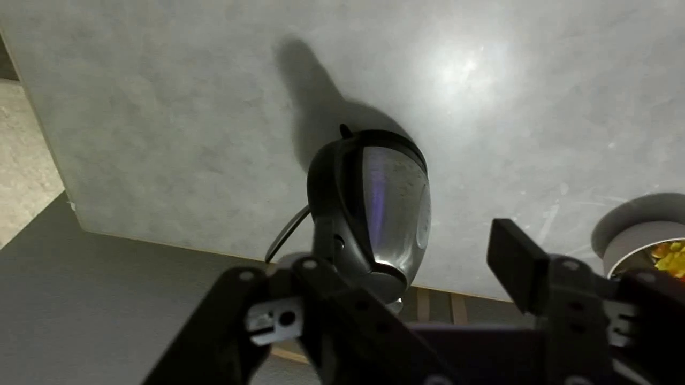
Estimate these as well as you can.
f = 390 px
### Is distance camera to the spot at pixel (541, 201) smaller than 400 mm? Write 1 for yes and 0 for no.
0

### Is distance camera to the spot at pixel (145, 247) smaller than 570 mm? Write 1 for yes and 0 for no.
0

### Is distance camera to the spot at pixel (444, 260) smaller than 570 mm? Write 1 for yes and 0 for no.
0

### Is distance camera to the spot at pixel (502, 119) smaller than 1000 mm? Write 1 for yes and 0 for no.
1

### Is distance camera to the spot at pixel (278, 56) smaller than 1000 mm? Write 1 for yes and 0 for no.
1

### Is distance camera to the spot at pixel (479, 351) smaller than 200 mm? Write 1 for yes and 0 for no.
1

